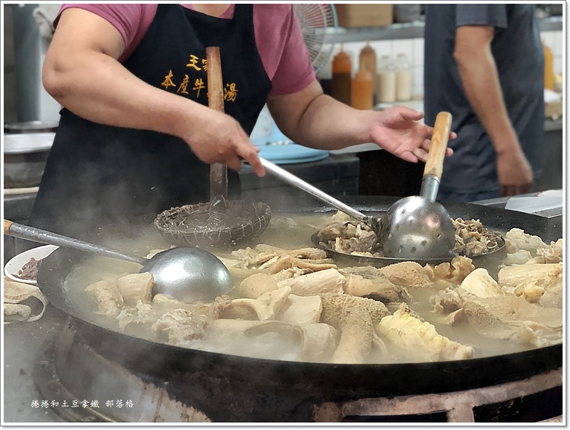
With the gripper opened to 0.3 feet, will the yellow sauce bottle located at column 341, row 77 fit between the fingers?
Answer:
Yes
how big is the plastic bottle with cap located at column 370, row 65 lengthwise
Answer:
0.8 feet
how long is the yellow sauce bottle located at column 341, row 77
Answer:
0.6 feet
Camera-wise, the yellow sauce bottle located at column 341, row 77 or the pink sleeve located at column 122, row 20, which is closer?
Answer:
The pink sleeve
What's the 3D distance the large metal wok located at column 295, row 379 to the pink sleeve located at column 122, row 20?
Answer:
2.7 feet
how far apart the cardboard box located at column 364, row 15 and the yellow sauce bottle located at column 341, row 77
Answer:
1.0 feet
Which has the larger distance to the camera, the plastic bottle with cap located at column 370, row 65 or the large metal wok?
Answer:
The plastic bottle with cap
